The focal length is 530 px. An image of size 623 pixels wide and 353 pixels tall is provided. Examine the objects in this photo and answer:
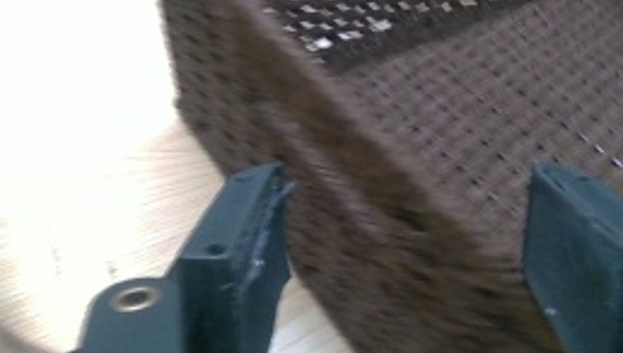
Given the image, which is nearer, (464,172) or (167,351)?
(167,351)

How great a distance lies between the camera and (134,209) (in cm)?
26.5

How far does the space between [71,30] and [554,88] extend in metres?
0.319

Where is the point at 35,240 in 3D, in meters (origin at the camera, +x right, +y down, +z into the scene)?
(-0.127, 0.030, 0.252)

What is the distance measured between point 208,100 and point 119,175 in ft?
0.231

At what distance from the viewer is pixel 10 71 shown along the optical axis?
33.1 cm

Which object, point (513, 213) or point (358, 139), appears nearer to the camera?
point (358, 139)

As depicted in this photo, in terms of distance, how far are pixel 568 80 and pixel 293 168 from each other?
0.229m

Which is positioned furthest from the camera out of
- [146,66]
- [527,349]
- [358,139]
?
[146,66]

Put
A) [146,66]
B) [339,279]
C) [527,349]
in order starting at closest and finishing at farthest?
[527,349] < [339,279] < [146,66]

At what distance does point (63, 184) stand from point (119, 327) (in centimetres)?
23.5

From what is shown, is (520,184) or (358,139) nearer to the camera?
(358,139)

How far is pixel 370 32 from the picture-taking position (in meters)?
0.345

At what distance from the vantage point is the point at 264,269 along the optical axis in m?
0.082

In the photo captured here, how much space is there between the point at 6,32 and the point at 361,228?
0.305 m

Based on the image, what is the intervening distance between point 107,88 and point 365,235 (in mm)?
221

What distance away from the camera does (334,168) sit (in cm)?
16.6

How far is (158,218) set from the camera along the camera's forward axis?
261 mm

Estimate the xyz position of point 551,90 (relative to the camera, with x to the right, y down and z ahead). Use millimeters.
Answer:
(154, -55, 324)

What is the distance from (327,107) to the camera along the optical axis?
0.506 feet

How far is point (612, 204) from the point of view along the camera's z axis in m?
0.080

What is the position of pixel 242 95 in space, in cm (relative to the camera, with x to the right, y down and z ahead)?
(-2.6, -3.1, 20.7)

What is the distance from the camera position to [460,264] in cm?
13.3
